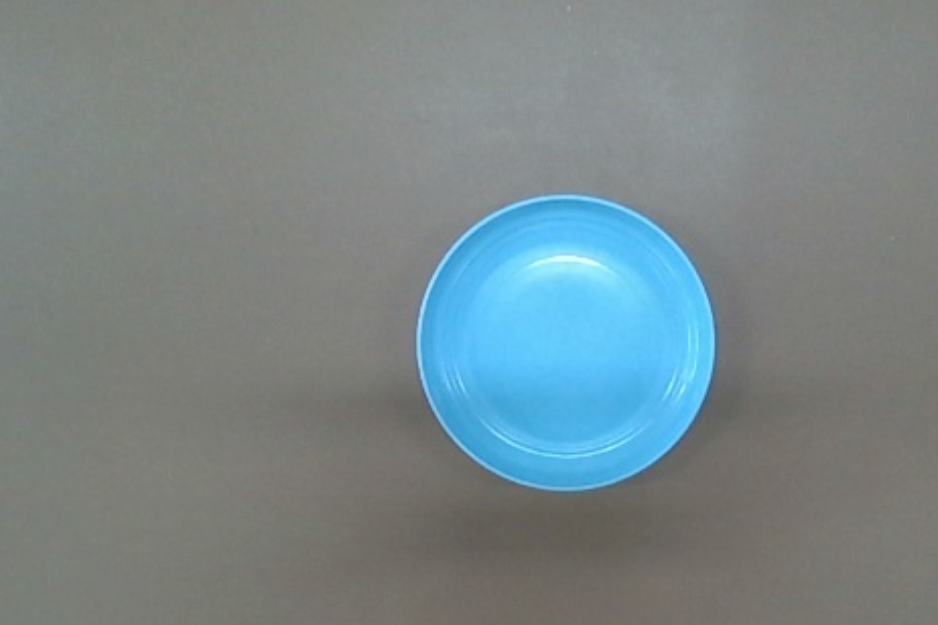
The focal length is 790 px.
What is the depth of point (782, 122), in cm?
50.9
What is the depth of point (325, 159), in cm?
51.8
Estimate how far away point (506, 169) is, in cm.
51.8
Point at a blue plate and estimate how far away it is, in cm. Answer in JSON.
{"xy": [565, 315], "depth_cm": 53.5}
